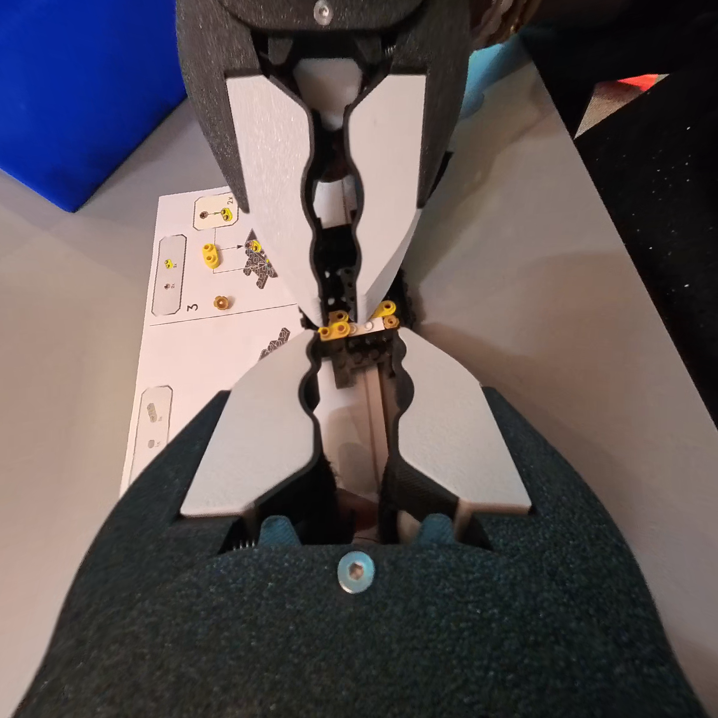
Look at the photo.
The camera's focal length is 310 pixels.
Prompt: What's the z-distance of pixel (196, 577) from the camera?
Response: 5.0 centimeters

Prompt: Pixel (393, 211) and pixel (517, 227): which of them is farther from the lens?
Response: pixel (517, 227)

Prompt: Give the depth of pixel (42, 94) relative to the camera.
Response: 17.1 centimeters

